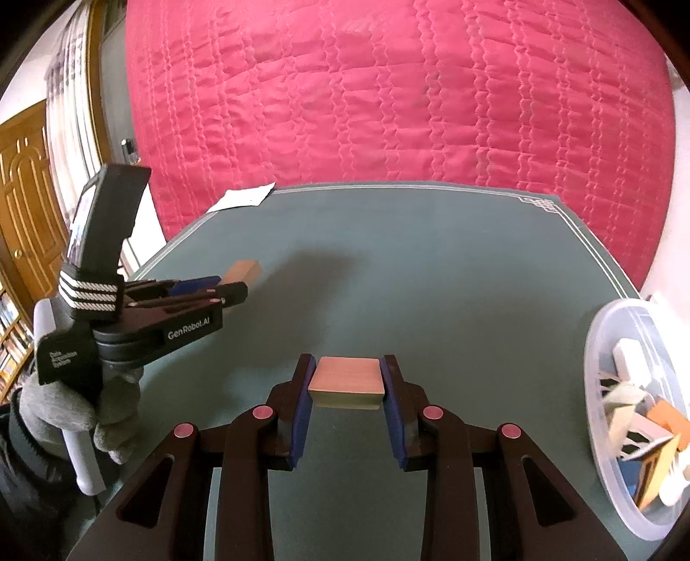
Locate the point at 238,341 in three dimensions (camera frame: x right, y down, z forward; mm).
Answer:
(-94, 43, 220)

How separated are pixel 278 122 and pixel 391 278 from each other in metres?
0.494

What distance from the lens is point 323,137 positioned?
51.3 centimetres

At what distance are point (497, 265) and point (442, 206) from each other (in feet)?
0.560

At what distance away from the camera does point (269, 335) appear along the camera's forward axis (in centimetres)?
22.1

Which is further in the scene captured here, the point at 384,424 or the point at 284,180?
the point at 284,180

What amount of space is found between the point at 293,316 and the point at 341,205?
256mm

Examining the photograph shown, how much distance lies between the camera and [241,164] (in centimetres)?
58.8

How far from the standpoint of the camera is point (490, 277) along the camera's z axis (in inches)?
9.59

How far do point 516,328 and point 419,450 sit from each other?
0.175m

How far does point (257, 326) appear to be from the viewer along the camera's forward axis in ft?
0.760

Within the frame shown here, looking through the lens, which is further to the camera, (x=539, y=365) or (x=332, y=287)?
(x=332, y=287)

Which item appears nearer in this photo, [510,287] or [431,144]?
[510,287]

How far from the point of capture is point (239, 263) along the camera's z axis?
0.794 ft

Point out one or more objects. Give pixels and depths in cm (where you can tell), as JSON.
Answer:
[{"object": "clear tub", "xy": [604, 430]}, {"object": "short wooden block", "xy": [346, 379], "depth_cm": 10.1}]

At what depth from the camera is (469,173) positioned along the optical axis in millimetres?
480

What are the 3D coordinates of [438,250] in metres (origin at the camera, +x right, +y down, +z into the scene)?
(0.107, -0.049, 0.292)

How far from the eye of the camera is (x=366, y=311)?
23.0 cm
